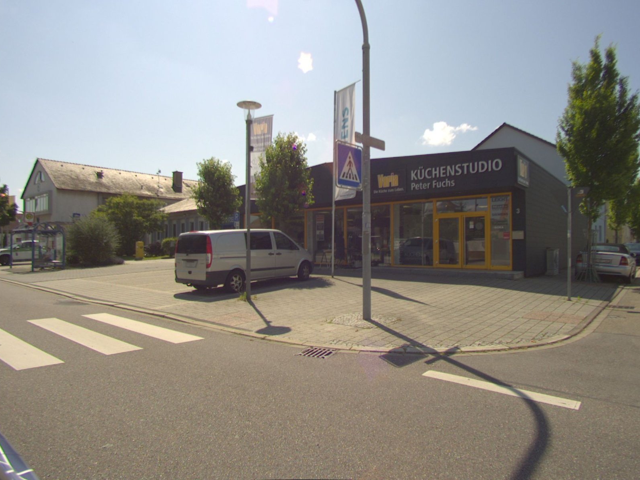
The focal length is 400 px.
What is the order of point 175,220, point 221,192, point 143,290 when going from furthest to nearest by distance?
point 175,220 → point 221,192 → point 143,290

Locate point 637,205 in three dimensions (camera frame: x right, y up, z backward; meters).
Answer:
(18.42, 1.93, -23.66)

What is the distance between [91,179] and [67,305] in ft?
143

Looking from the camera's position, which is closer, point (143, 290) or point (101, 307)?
point (101, 307)

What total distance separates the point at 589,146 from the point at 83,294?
17.3 meters

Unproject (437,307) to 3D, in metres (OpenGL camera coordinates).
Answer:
(2.75, -1.55, -9.48)

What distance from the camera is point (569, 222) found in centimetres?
1004

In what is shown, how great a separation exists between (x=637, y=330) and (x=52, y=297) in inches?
574

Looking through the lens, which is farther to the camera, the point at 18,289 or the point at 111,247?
the point at 111,247

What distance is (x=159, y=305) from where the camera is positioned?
10146mm

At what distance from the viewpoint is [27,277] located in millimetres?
18429

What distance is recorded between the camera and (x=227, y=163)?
20.3 meters

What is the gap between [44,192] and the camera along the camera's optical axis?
44094mm

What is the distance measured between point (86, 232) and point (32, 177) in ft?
106

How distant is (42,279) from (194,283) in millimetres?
10838

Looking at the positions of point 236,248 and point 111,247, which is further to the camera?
point 111,247

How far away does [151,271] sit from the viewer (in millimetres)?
20193

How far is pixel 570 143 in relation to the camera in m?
13.9

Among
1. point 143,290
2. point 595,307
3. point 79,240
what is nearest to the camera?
point 595,307

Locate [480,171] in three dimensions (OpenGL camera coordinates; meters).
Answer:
(5.51, 2.28, -13.90)

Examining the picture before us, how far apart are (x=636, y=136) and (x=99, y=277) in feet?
69.1

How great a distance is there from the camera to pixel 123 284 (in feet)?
49.4

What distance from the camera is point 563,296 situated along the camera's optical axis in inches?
450
